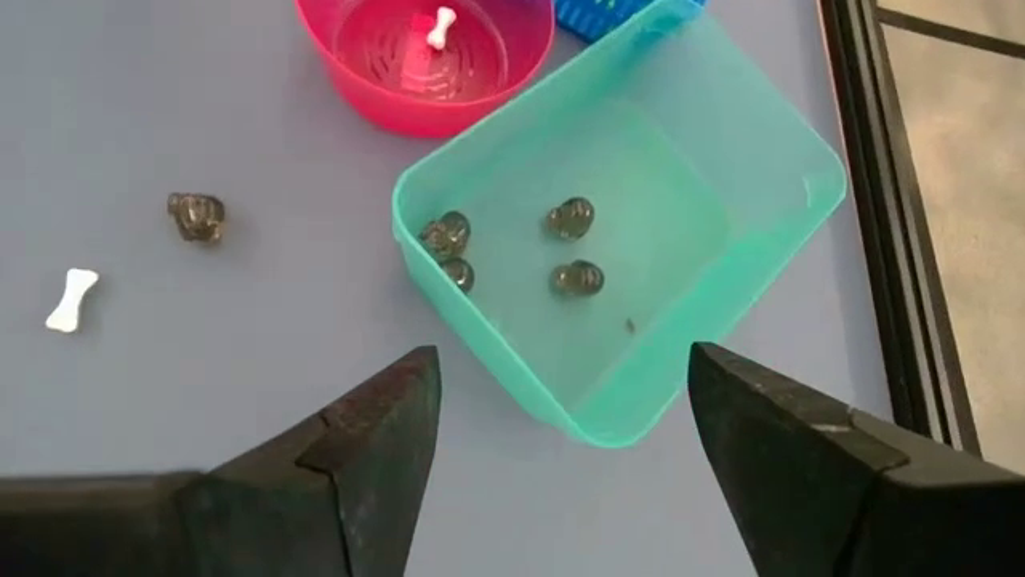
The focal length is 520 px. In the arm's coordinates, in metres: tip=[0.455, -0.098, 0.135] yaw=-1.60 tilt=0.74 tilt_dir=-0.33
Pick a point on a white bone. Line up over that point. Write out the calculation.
White bone: at (61, 321)
Spot straight below the gripper: (457, 424)
Error right in the picture ≈ -0.157 m
Error up in the picture ≈ 0.033 m
Picture right, in the arm's axes = (cos(yaw), sin(yaw)) = (cos(-1.60), sin(-1.60)) = (-0.029, -1.000)
Picture up, in the arm's axes = (-sin(yaw), cos(yaw)) = (1.000, -0.029)
Move = error right × picture right + error up × picture up = -0.157 × (-0.029, -1.000) + 0.033 × (1.000, -0.029) = (0.038, 0.156) m
New position = tip + move = (0.455, -0.098) + (0.038, 0.156) = (0.493, 0.058) m
Length of the move = √(0.038² + 0.156²) = 0.161 m
Lined up before moving (within 0.02 m)? 0.161 ≥ 0.02, so no
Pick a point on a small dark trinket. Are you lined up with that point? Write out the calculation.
Small dark trinket: at (197, 213)
Spot straight below the gripper: (457, 424)
Error right in the picture ≈ -0.114 m
Error up in the picture ≈ 0.080 m
Picture right, in the arm's axes = (cos(yaw), sin(yaw)) = (cos(-1.60), sin(-1.60)) = (-0.029, -1.000)
Picture up, in the arm's axes = (-sin(yaw), cos(yaw)) = (1.000, -0.029)
Move = error right × picture right + error up × picture up = -0.114 × (-0.029, -1.000) + 0.080 × (1.000, -0.029) = (0.083, 0.112) m
New position = tip + move = (0.455, -0.098) + (0.083, 0.112) = (0.538, 0.014) m
Length of the move = √(0.083² + 0.112²) = 0.139 m
Lined up (within 0.02 m)? 0.139 ≥ 0.02, so no
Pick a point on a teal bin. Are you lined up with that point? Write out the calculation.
Teal bin: at (657, 130)
Spot straight below the gripper: (457, 424)
Error right in the picture ≈ 0.109 m
Error up in the picture ≈ 0.167 m
Picture right, in the arm's axes = (cos(yaw), sin(yaw)) = (cos(-1.60), sin(-1.60)) = (-0.029, -1.000)
Picture up, in the arm's axes = (-sin(yaw), cos(yaw)) = (1.000, -0.029)
Move = error right × picture right + error up × picture up = 0.109 × (-0.029, -1.000) + 0.167 × (1.000, -0.029) = (0.164, -0.114) m
New position = tip + move = (0.455, -0.098) + (0.164, -0.114) = (0.619, -0.212) m
Length of the move = √(0.164² + (-0.114)²) = 0.200 m
Lined up (within 0.02 m)? 0.200 ≥ 0.02, so no
